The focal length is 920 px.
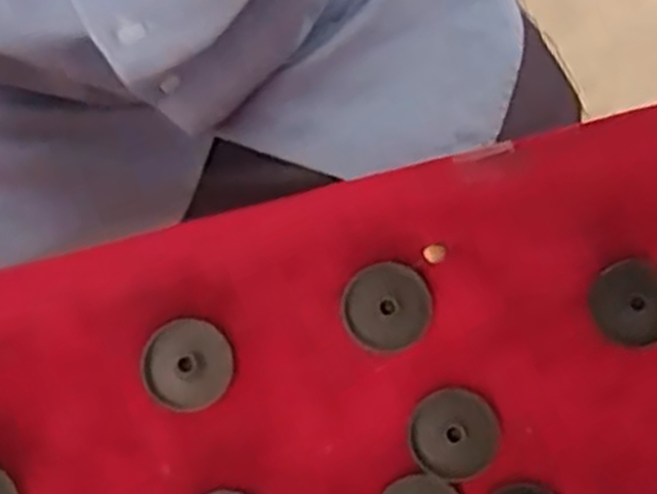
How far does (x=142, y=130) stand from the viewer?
1.701ft

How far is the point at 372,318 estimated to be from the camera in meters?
0.344

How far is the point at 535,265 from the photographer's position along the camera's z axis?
1.151 ft

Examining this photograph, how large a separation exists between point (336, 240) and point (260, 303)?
0.037 meters

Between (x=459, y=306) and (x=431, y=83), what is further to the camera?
(x=431, y=83)

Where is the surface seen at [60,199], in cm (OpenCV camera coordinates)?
(-15.2, -2.7, 52.8)

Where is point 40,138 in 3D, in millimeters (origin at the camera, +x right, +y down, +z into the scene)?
(-162, -61, 524)

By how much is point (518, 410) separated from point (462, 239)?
0.069 m

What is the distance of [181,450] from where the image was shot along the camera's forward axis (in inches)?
13.27

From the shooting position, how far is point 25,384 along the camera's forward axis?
0.346 metres

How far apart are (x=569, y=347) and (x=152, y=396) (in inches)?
6.21

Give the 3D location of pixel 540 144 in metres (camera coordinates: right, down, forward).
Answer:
(0.084, -0.041, 0.361)

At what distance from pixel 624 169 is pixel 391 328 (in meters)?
0.111

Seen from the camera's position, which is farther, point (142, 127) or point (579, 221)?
point (142, 127)

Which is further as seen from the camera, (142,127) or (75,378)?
(142,127)

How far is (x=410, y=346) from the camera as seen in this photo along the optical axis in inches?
13.57

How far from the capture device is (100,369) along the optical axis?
1.132 ft

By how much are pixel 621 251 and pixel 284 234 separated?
129 mm

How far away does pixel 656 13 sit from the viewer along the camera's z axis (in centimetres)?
122.2

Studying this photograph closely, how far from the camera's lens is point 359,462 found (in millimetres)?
334

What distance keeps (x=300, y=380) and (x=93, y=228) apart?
234 mm
